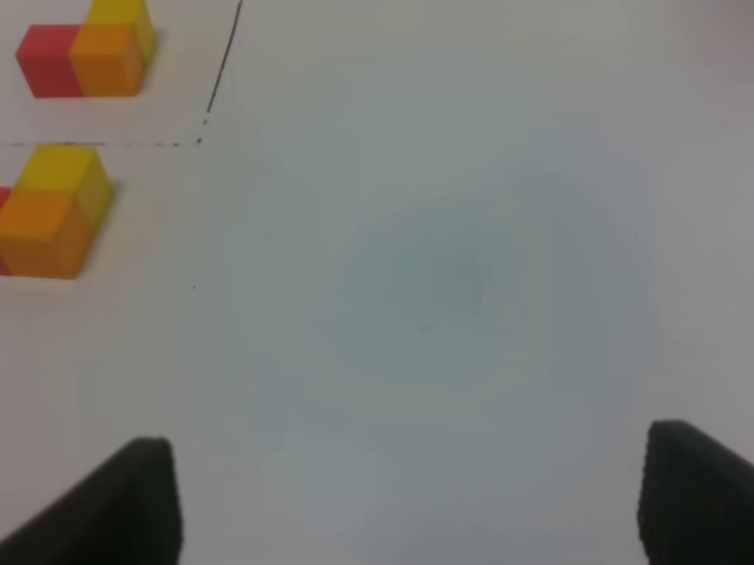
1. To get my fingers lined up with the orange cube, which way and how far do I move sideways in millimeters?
Left 199 mm
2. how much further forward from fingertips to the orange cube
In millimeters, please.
Around 312 mm
